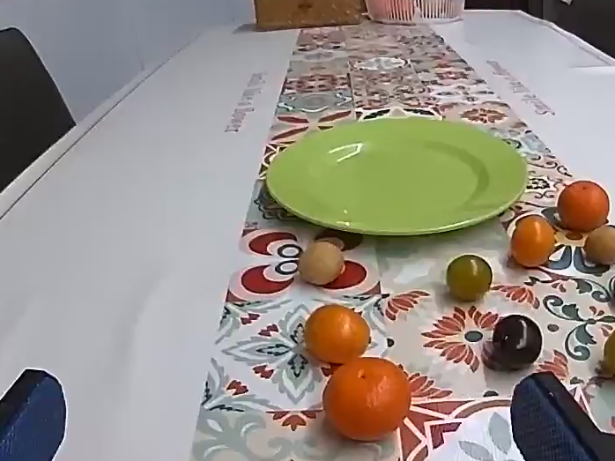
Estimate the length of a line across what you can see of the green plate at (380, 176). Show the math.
Physical size ~ 21.6 cm
Edge pixels: (266, 176), (525, 176)
Apparent size = 525 - 266 = 259 px
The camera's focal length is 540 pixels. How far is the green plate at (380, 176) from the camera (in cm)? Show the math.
Depth = focal length * physical size / apparent size = 540 * 21.6 / 259 = 45.0 cm
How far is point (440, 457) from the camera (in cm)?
22.4
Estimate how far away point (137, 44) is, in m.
2.178
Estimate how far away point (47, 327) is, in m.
0.339
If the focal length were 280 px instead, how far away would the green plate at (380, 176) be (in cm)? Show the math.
Depth = focal length * physical size / apparent size = 280 * 21.6 / 259 = 23.4 cm
